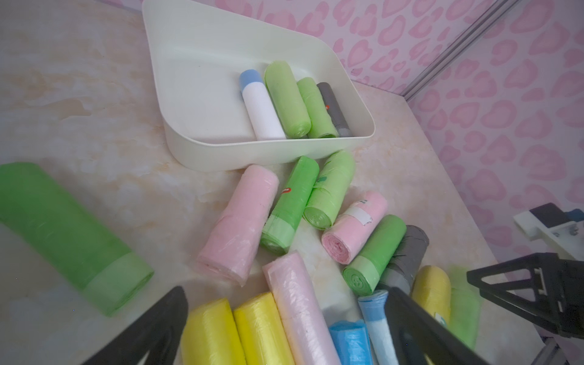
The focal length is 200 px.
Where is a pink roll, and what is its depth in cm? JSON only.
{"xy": [345, 237], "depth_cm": 28.3}
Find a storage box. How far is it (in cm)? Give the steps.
Position in the image: (205, 42)
Edge pixels: (156, 88), (341, 65)
Size in pixels = sqrt((341 - 156)^2 + (88 - 65)^2) = 186 px
True size ≈ 36.3 cm
Depth = focal length * true size / size in pixels = 200 * 36.3 / 186 = 39.0 cm
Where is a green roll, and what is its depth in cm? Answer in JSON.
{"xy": [106, 271], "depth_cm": 16.9}
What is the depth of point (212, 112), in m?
0.33
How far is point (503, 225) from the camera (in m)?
0.55
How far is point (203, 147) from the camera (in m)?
0.22
